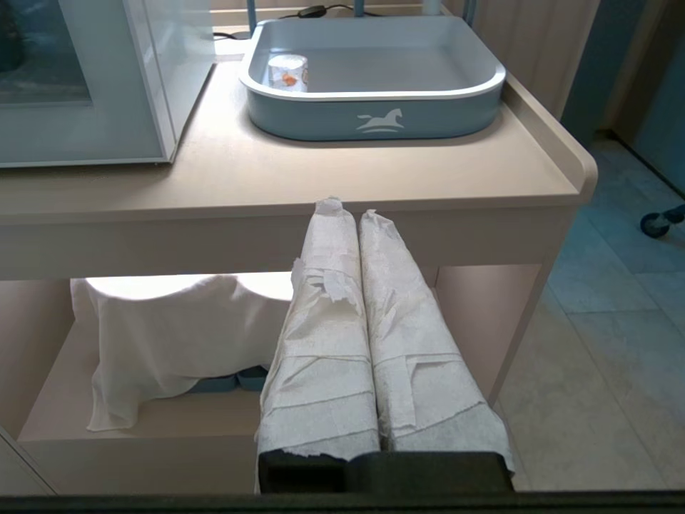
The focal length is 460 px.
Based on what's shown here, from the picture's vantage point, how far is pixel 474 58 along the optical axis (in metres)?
0.697

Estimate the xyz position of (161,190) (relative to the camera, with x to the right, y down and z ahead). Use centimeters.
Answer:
(-19.5, -7.1, 49.1)

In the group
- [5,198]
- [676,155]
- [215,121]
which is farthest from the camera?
[676,155]

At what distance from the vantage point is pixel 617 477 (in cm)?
119.3

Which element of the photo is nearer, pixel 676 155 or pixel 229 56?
pixel 229 56

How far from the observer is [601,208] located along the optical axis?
1.919 m

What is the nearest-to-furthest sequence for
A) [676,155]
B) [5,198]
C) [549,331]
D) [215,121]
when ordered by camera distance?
1. [5,198]
2. [215,121]
3. [549,331]
4. [676,155]

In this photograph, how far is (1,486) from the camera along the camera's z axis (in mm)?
859

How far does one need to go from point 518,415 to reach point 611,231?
36.49 inches

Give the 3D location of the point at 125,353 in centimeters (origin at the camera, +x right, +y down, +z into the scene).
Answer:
(-36.8, 16.4, 76.5)

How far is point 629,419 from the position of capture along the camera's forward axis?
1317mm

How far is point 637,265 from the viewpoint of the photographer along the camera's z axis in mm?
1717

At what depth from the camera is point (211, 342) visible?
0.766m

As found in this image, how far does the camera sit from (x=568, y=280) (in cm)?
165.4

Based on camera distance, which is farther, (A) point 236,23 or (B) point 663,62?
(B) point 663,62

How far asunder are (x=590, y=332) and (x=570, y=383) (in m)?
0.220

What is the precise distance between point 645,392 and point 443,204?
125.2 centimetres

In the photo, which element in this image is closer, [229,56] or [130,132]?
[130,132]

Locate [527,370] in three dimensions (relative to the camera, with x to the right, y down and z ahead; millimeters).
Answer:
(542, 333, 1397)

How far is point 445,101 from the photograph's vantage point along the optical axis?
55.3 centimetres

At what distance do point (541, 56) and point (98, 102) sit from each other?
0.991m

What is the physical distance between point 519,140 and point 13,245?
23.49 inches

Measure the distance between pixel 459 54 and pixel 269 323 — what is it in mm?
528
